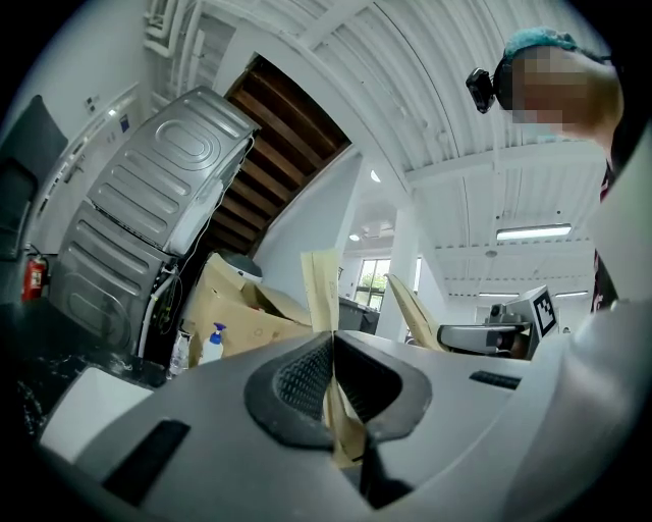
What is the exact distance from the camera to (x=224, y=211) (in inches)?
71.99

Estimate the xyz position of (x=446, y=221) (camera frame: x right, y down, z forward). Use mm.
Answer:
(1920, -599, 2090)

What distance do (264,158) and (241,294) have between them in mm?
1412

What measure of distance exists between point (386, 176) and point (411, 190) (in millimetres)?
414

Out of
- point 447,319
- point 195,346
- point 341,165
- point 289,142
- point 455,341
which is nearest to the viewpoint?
point 455,341

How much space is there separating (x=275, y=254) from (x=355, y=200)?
1.086m

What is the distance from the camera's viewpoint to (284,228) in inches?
76.43

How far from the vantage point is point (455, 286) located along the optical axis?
4290mm

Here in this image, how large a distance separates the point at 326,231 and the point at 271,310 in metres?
0.702

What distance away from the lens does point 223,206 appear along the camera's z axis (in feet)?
5.537

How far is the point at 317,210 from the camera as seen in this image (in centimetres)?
150.8

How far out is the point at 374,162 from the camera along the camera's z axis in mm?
1412

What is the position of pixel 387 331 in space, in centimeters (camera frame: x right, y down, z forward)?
(57.1, 70.0, 133.5)

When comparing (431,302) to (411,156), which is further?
(431,302)

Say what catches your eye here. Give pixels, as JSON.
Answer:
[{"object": "packet", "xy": [321, 285]}]

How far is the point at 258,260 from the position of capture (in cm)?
214.7

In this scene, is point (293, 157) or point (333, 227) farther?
point (293, 157)

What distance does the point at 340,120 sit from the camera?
110.0cm
